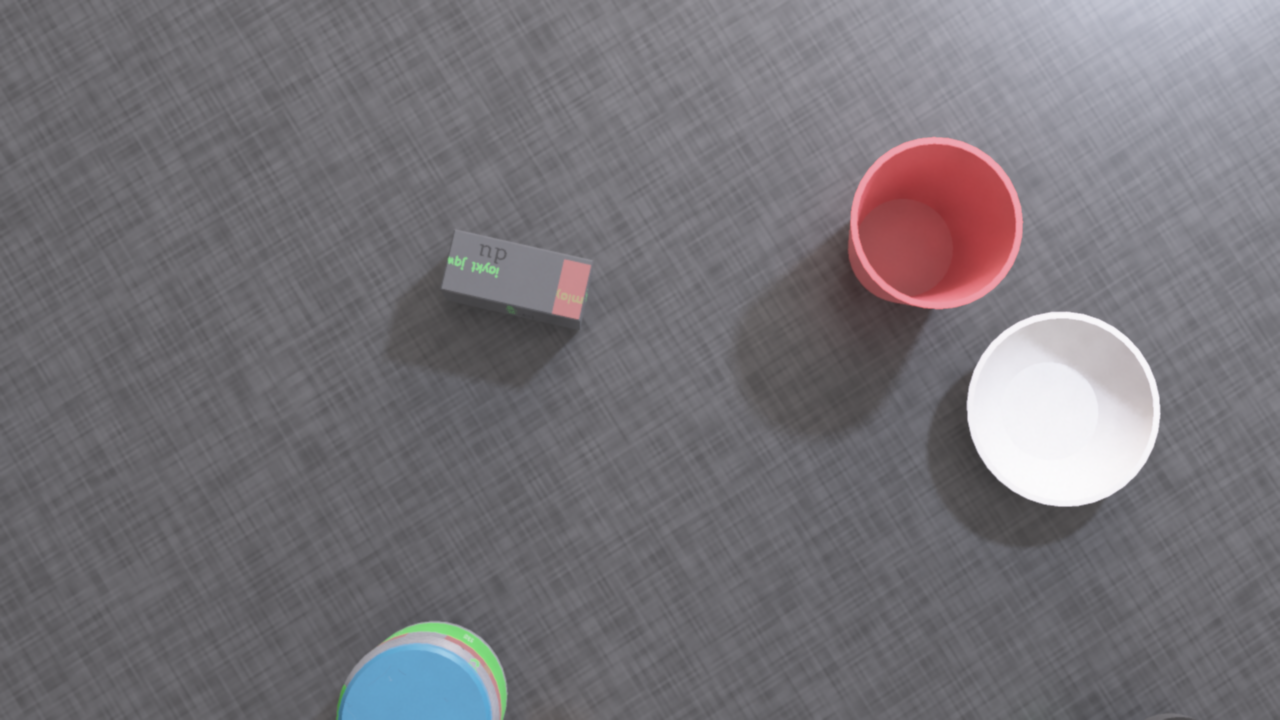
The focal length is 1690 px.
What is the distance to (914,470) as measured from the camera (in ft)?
2.986

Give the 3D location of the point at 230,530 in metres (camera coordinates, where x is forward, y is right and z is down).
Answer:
(0.895, -0.216, 0.090)

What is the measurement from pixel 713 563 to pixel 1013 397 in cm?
18.5

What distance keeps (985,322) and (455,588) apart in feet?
1.046

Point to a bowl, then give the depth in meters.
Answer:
[1063, 409], 0.912 meters

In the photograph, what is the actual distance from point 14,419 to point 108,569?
0.308 feet

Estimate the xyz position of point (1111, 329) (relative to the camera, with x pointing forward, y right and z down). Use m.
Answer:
(0.889, 0.248, -0.016)

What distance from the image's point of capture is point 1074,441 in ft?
2.987

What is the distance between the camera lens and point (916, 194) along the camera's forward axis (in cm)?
90.9

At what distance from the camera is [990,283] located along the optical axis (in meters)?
0.830

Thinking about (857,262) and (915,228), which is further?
(915,228)

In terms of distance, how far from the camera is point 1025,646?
90.5cm

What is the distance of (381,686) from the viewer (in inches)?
30.68

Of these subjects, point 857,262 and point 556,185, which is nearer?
point 857,262

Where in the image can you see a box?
(517, 279)

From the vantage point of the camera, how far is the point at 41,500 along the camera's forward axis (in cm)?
89.2

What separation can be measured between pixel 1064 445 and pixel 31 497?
55.0cm

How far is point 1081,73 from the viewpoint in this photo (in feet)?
3.054
